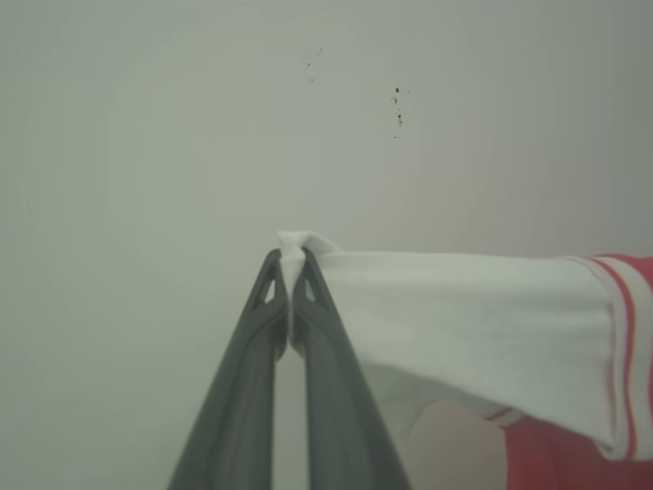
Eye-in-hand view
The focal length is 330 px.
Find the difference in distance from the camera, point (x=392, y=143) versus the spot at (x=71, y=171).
roughly 9.7 cm
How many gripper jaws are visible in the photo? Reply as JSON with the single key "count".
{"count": 2}
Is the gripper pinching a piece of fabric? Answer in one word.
Yes
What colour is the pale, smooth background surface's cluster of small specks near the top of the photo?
The small specks are black.
